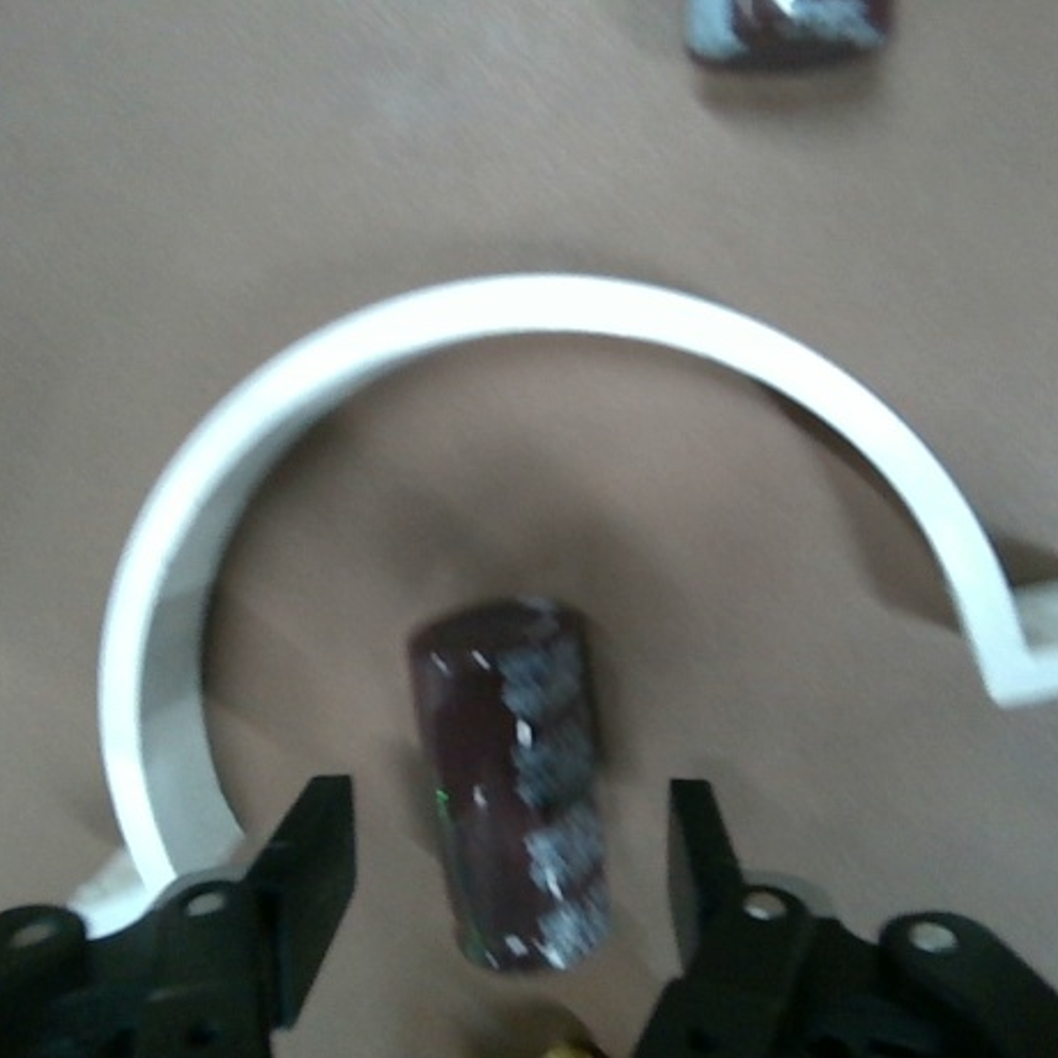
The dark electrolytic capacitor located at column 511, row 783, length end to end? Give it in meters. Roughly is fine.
I'd guess 0.07m.
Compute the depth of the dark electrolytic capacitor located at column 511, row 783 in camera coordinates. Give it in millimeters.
Roughly 150mm.
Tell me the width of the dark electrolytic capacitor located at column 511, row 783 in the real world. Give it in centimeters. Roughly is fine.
I'd say 3cm.
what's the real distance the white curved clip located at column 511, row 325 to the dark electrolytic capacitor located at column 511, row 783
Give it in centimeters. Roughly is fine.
Roughly 8cm.
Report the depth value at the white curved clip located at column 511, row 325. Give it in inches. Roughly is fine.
Maybe 6in.
